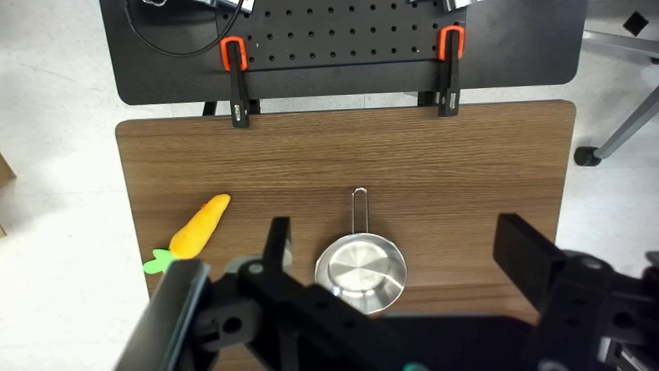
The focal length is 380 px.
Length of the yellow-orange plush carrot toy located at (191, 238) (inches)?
4.1 inches.
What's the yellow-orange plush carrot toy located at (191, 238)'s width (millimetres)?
34 millimetres.
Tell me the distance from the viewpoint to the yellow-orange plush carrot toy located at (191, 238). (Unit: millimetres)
502 millimetres.
